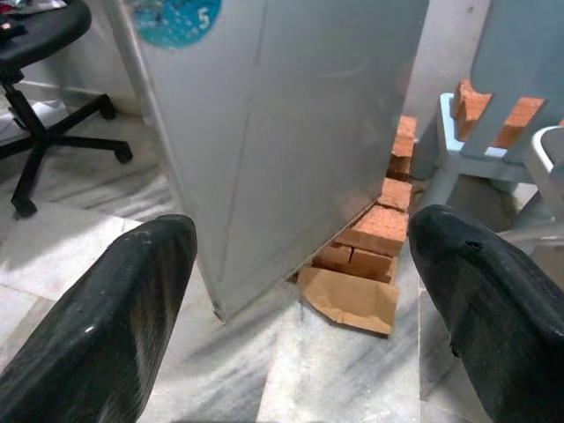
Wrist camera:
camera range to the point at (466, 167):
0.777 m
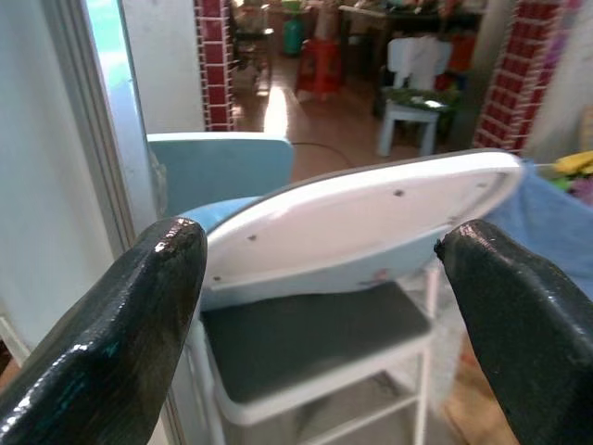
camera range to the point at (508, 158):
0.412 m
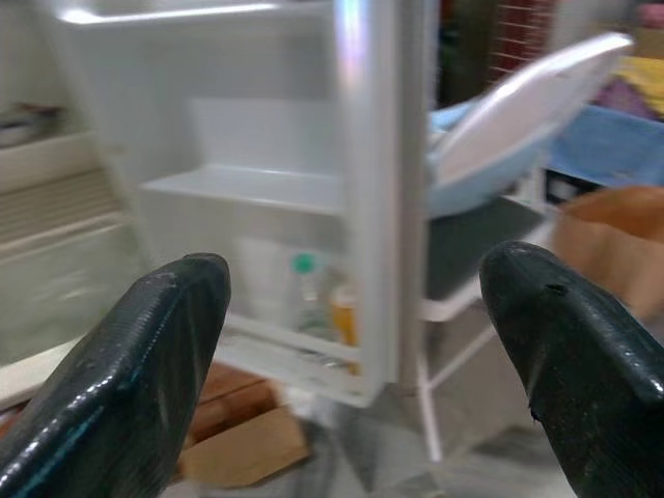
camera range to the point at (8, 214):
0.819 m
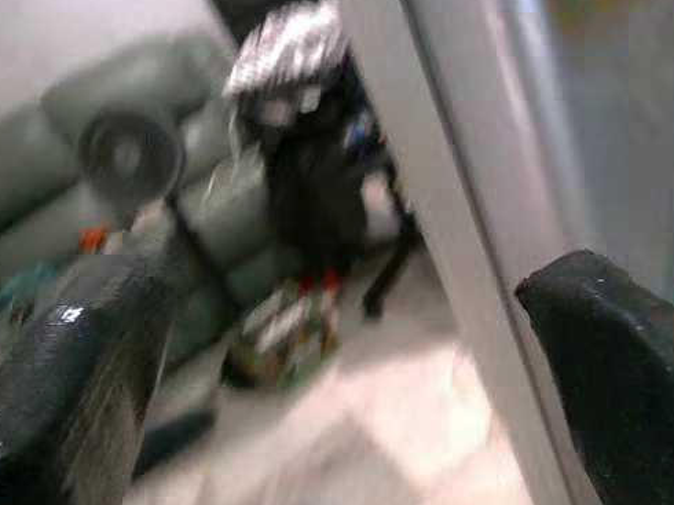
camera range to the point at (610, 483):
0.078 m
